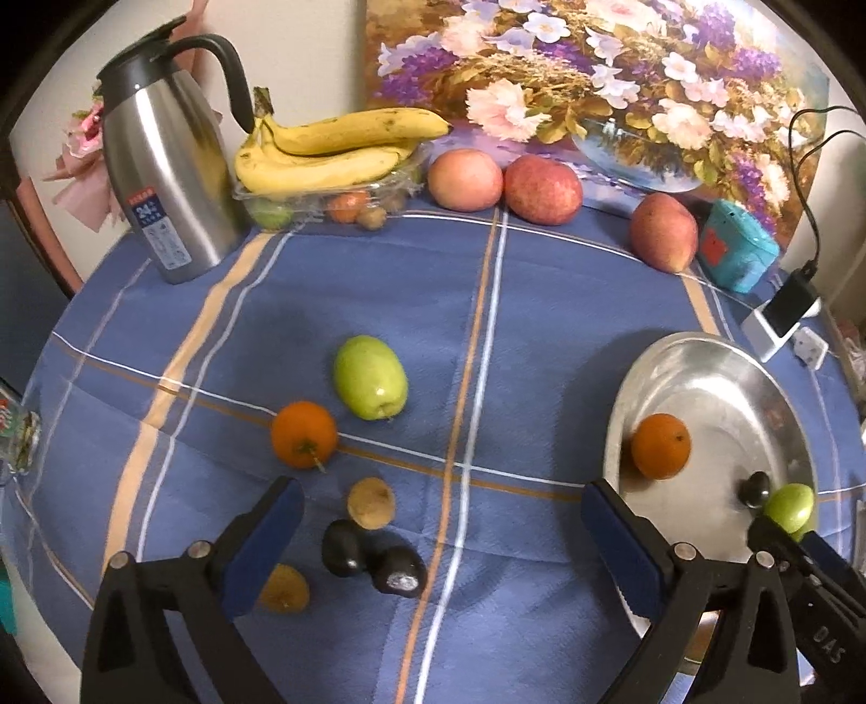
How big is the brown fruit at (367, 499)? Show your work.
Actual size ≈ 2.5 cm
Edges: (353, 485), (390, 522)
Size in the image = √((390 - 353)² + (522 - 485)²) = 52 px
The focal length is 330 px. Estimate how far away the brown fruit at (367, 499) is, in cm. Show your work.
Depth = focal length · actual size / size in the image = 330 · 2.5 / 52 = 15.9 cm
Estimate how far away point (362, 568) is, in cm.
13.3
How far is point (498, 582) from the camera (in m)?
0.143
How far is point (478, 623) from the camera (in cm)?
13.2
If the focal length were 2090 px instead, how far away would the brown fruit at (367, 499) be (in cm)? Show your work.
Depth = focal length · actual size / size in the image = 2090 · 2.5 / 52 = 100.5 cm
